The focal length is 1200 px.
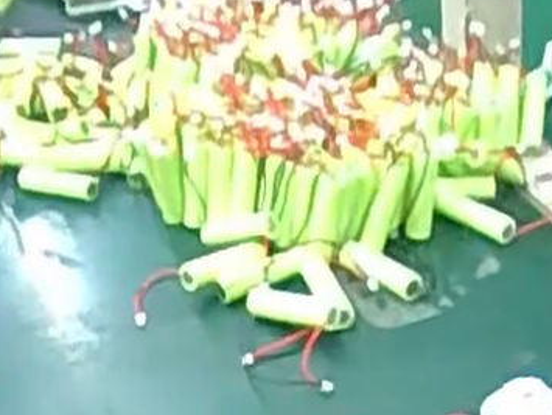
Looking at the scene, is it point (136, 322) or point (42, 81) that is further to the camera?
point (42, 81)

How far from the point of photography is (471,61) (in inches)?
29.38

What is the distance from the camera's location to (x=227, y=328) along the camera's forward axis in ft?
1.977

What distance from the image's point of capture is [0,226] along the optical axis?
0.710m

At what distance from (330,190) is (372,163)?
3.5 cm

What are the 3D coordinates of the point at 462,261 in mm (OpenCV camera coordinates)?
(99, 29, 633)

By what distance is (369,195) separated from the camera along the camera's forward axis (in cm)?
62.6

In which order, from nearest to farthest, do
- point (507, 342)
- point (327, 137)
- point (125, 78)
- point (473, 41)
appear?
point (507, 342), point (327, 137), point (473, 41), point (125, 78)

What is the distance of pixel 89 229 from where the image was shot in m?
0.706

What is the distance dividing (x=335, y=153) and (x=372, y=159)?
21 millimetres

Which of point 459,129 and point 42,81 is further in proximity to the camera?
point 42,81

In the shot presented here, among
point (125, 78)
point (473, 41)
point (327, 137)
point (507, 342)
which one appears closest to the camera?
point (507, 342)

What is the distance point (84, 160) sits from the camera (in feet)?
2.419

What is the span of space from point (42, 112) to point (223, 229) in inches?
8.64

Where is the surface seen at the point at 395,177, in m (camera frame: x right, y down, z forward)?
(0.063, -0.016, 0.634)

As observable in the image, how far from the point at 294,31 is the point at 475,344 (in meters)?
0.324

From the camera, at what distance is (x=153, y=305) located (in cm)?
61.5

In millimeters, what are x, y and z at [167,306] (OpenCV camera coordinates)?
(-55, 51, 613)

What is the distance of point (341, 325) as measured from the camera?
57.7cm

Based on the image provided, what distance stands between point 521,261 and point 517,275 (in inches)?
0.59

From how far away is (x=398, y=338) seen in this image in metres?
0.589

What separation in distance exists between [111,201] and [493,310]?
0.827 ft

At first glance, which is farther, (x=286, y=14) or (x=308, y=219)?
(x=286, y=14)
